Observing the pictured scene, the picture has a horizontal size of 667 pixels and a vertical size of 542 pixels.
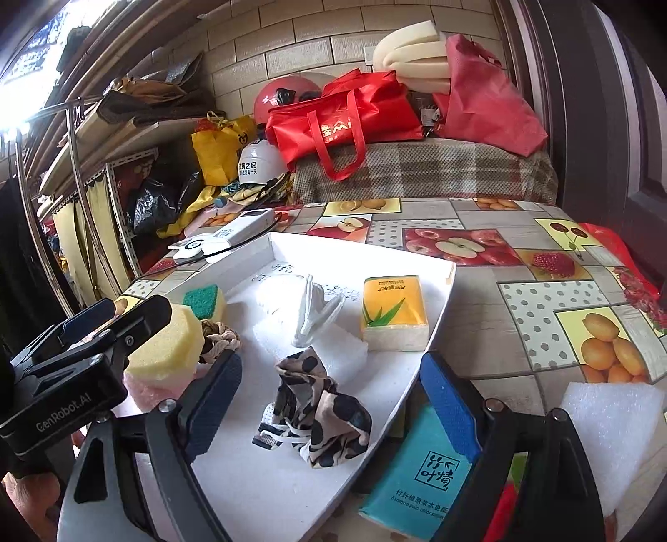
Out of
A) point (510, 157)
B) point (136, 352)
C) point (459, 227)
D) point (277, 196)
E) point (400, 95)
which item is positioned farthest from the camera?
point (277, 196)

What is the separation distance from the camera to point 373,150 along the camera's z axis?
1.894 feet

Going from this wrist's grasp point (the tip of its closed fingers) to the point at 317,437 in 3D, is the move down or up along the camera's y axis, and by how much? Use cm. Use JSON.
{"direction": "down", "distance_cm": 3.3}

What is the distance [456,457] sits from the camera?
0.092 m

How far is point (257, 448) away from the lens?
0.133 metres

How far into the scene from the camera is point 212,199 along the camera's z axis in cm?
79.0

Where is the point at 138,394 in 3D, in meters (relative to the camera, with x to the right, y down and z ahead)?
(-0.136, 0.079, 0.131)

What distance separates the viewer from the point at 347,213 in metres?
0.489

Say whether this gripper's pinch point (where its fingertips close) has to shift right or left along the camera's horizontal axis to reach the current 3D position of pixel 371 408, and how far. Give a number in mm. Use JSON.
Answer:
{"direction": "right", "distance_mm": 25}

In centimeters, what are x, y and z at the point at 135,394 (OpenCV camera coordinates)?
(-13.9, 8.0, 13.1)

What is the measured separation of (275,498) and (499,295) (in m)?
0.262

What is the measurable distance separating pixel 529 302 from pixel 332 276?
0.222m

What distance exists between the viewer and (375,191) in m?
0.633

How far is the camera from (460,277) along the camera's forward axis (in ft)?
0.853

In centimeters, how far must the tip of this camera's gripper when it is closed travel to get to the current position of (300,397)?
2.9

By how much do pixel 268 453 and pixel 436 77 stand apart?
83.8 cm

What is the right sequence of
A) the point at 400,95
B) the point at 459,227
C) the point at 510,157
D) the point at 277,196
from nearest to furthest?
the point at 459,227
the point at 510,157
the point at 400,95
the point at 277,196

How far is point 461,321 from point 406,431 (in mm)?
116

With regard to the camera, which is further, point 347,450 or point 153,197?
point 153,197

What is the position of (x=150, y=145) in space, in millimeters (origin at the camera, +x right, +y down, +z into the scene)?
(-754, -575, 766)

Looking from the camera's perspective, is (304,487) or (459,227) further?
(459,227)

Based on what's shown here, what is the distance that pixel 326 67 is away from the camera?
71.8cm

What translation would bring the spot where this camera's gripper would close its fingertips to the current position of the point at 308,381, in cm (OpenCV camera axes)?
(-1.2, 1.0, -1.4)

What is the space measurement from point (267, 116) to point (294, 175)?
0.741 feet

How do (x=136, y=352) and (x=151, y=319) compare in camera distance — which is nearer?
(x=151, y=319)

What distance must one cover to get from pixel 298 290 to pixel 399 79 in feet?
2.381

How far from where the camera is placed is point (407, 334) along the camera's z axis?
0.177m
